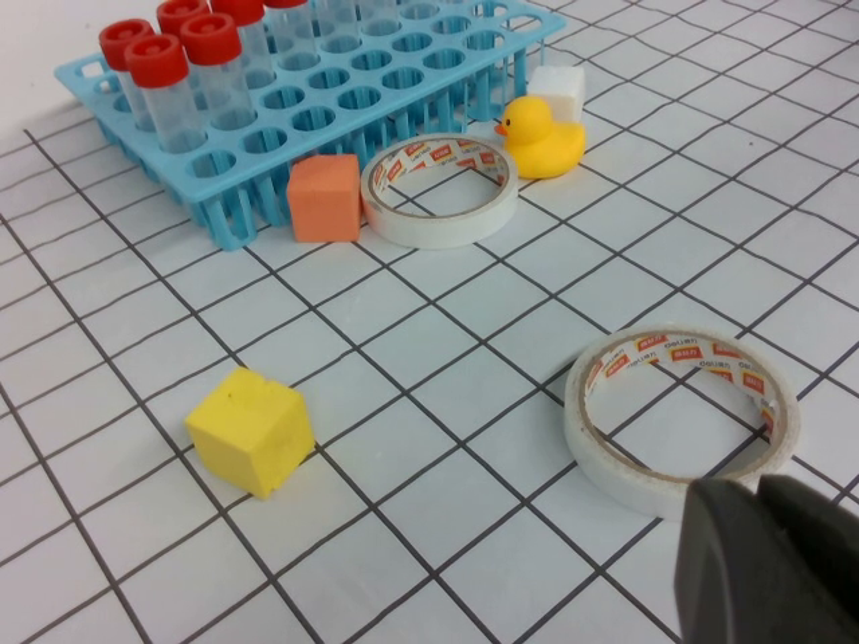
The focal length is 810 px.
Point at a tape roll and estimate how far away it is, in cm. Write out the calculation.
Location: (431, 150)
Edge pixels: (361, 191), (517, 191)
Size in pixels = 517 - 361 = 156 px
True size ≈ 8.8 cm
Depth = focal length · true size / size in pixels = 810 · 8.8 / 156 = 45.7 cm
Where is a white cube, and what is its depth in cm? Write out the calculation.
Location: (559, 86)
Edge pixels: (529, 93), (584, 93)
Size in pixels = 584 - 529 = 55 px
True size ≈ 3.5 cm
Depth = focal length · true size / size in pixels = 810 · 3.5 / 55 = 51.5 cm
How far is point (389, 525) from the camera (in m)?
0.324
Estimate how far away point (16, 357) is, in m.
0.409
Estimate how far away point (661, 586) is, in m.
0.299
